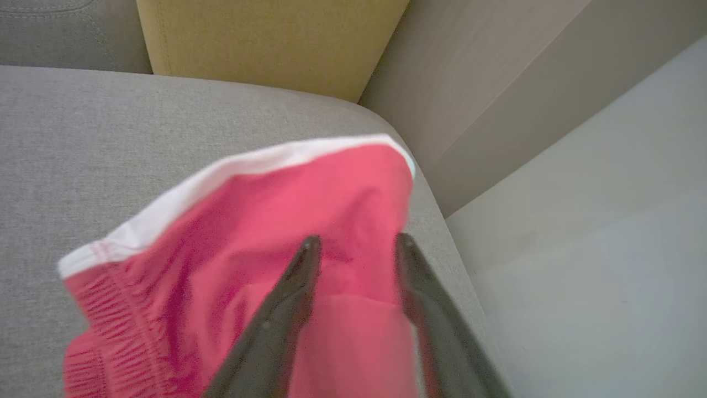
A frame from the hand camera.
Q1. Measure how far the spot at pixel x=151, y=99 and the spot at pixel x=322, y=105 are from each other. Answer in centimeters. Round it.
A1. The distance is about 17 centimeters.

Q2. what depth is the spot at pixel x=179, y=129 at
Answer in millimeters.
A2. The camera is 225 millimeters from the spot at pixel x=179, y=129.

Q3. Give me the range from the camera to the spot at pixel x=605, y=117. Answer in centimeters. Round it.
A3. The depth is 41 centimeters.

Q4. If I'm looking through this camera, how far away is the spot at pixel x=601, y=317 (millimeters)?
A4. About 445 millimeters.

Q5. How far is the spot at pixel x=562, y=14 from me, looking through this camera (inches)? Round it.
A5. About 9 inches.

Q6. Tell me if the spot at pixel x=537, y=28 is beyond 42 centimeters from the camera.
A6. No.

